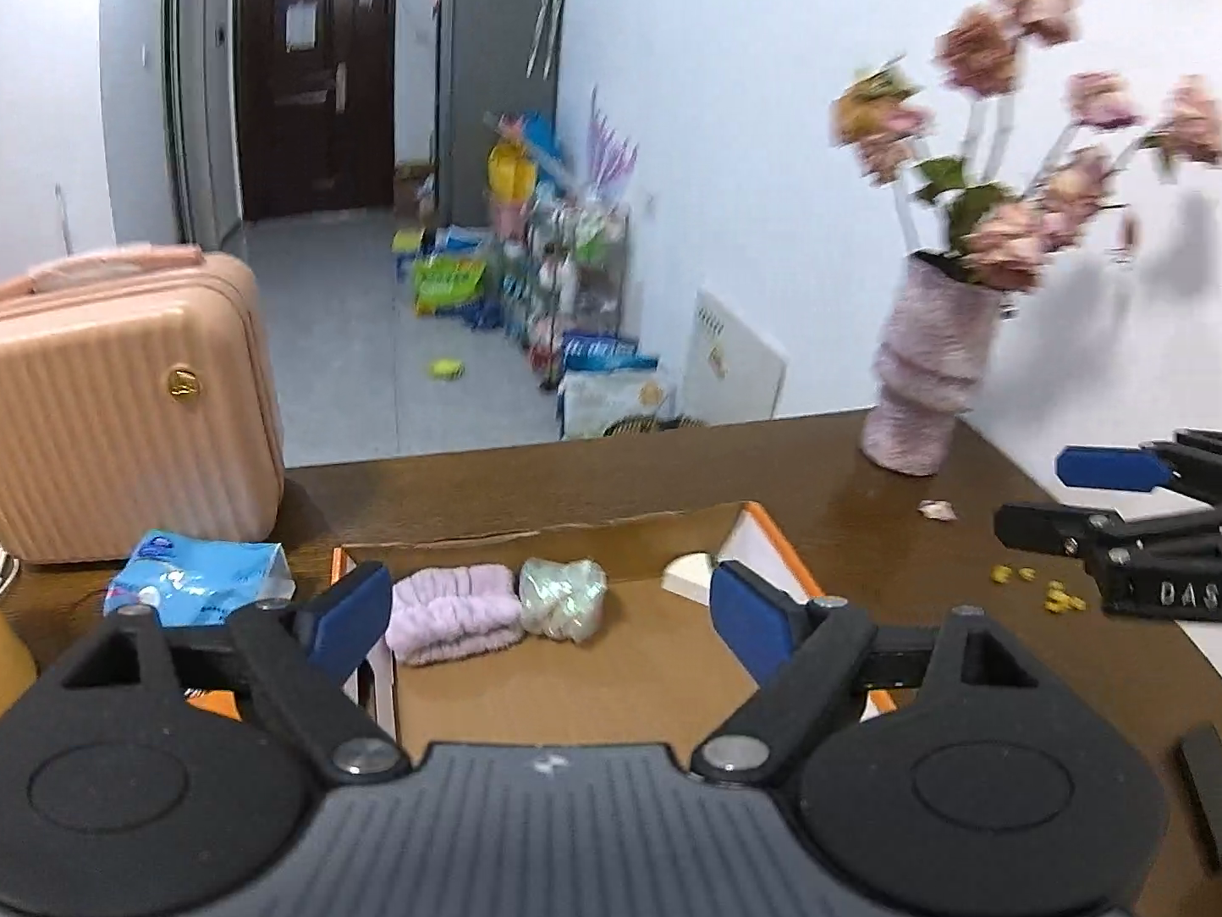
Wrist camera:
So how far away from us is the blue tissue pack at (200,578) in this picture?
39.5 cm

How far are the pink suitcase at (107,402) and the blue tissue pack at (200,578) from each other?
15.0 cm

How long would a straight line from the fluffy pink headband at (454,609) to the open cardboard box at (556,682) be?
8.9 cm

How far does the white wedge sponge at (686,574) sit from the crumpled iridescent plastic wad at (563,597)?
11.9 cm

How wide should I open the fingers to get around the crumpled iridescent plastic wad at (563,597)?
6.0 cm

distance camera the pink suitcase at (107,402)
38.6 cm

